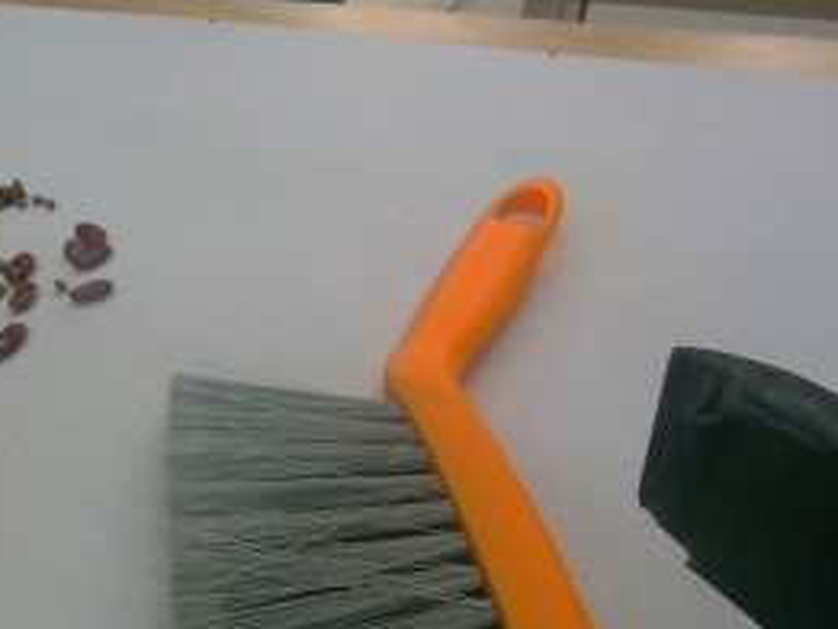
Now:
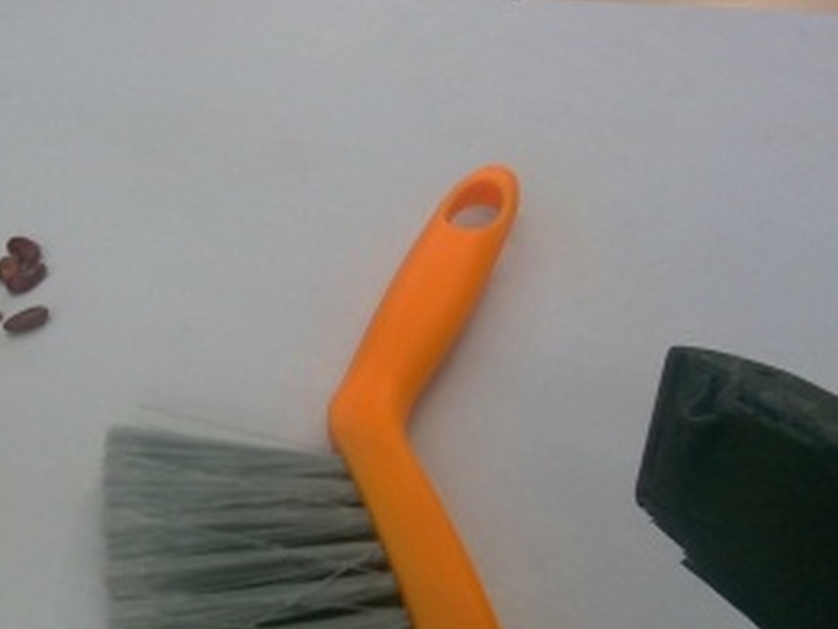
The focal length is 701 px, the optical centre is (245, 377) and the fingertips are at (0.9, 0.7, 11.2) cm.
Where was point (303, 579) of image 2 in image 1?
[364, 506]
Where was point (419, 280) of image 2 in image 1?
[471, 263]
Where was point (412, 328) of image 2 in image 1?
[465, 302]
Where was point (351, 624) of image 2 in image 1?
[414, 541]
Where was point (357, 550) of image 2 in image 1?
[417, 481]
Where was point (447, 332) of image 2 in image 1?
[498, 310]
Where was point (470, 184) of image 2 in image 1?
[518, 190]
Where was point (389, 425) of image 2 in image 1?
[444, 378]
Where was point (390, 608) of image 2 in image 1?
[449, 531]
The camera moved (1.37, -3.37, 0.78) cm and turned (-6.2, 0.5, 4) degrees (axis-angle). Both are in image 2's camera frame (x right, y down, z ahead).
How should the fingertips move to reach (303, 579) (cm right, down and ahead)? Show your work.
Match in image 1: (364, 506)
Lens distortion: small
Corrected for the turn = (364, 506) rotated by (6.2, -0.5, -4) degrees = (362, 421)
Parallax in y = 421 - 579 = -158 px
Pixels from centre = 421 - 377 = 44 px
Depth = (focal length * move down - pixels from centre * move ahead) / parallax = (701 * (-3.37) - 44 * 0.78) / (-158) = (-2362.37 - 34.32) / (-158) = -2396.69 / (-158) = 15.2 cm
Right of the camera = (x - centre x) * depth / focal length = (303 - 245) * 15.2 / 701 = 1.3 cm
Down from the camera = (y - centre y) * depth / focal length = (579 - 377) * 15.2 / 701 = 4.4 cm
From the fingertips = (right, down, depth) - fingertips = (1.3, 4.4, 15.2) - (0.9, 0.7, 11.2) = (0.4, 3.7, 4.0) cm
Between the fingers? no
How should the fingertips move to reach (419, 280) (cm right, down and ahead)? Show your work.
Match in image 1: (471, 263)
Lens distortion: small
Corrected for the turn = (471, 263) rotated by (6.2, -0.5, -4) degrees = (458, 168)
Parallax in y = 168 - 280 = -112 px
Pixels from centre = 168 - 377 = -209 px
Depth = (focal length * move down - pixels from centre * move ahead) / parallax = (701 * (-3.37) - (-209) * 0.78) / (-112) = (-2362.37 - (-163.02)) / (-112) = -2199.35 / (-112) = 19.6 cm
Right of the camera = (x - centre x) * depth / focal length = (419 - 245) * 19.6 / 701 = 4.9 cm
Down from the camera = (y - centre y) * depth / focal length = (280 - 377) * 19.6 / 701 = -2.7 cm
From the fingertips = (right, down, depth) - fingertips = (4.9, -2.7, 19.6) - (0.9, 0.7, 11.2) = (4.0, -3.4, 8.4) cm
Between the fingers? no
